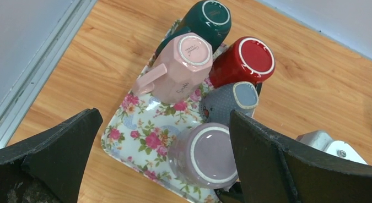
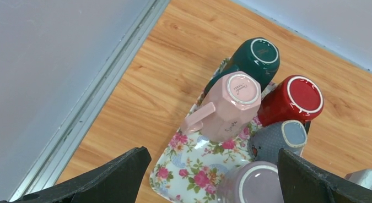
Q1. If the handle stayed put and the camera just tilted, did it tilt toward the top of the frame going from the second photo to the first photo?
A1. no

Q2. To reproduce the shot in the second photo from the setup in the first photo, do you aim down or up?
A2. up

